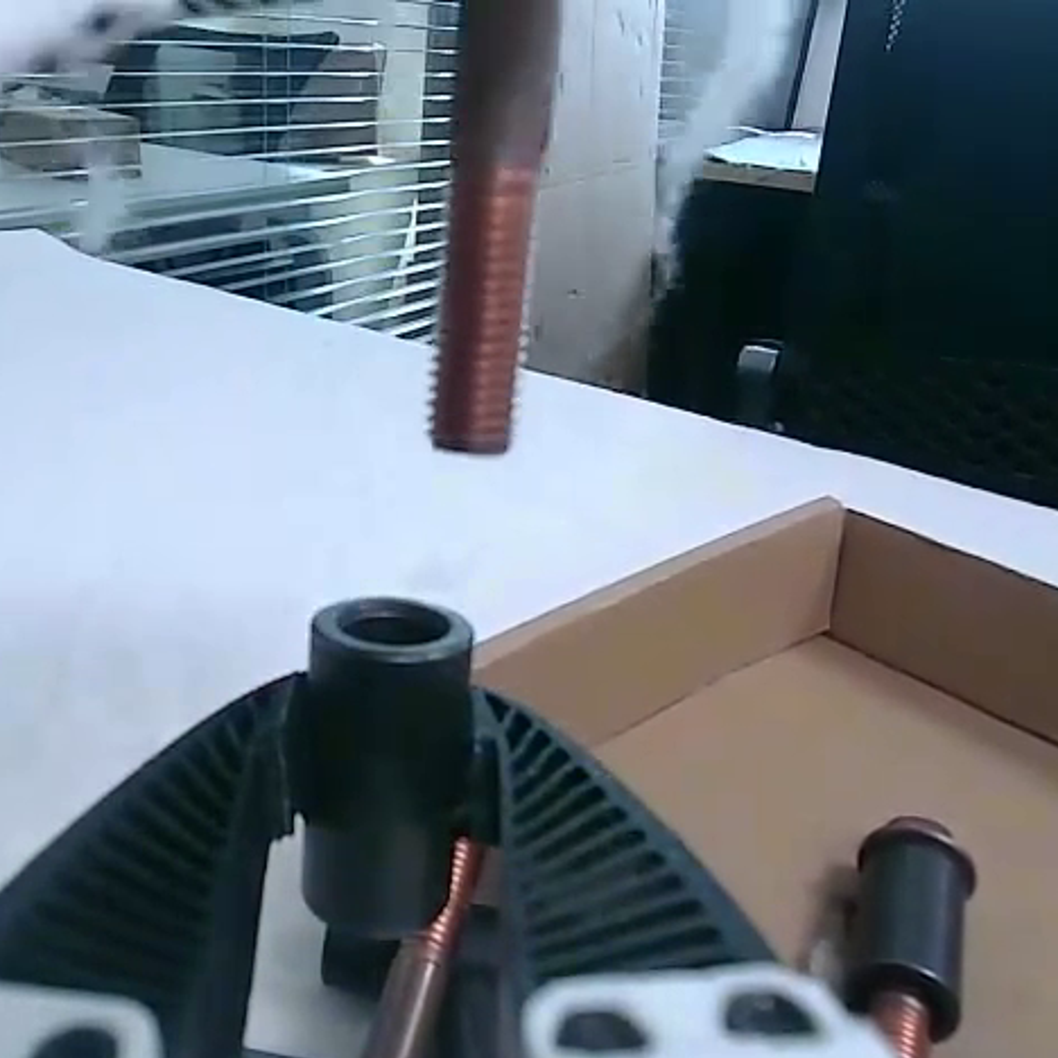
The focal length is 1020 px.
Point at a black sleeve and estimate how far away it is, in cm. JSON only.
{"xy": [387, 658], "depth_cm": 11.8}
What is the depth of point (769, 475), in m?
0.402
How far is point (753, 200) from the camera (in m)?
1.405
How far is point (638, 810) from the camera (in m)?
0.105
